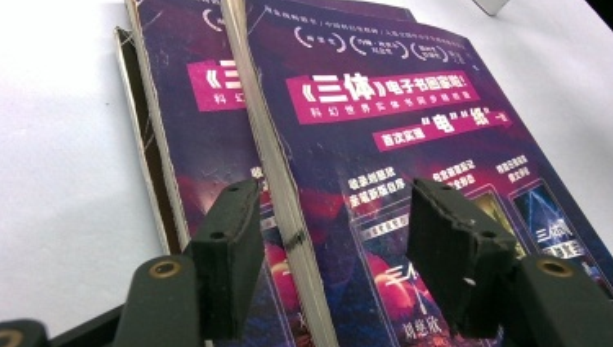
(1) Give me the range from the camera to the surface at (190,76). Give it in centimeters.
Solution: Roughly 15.0 centimeters
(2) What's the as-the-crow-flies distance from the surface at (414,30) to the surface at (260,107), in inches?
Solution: Roughly 5.3 inches
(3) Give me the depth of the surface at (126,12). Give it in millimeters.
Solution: Roughly 174 millimeters
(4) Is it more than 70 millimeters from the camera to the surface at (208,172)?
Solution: Yep
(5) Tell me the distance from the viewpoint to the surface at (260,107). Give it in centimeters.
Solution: Roughly 15.0 centimeters
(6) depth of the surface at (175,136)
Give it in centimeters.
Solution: Roughly 13.3 centimeters
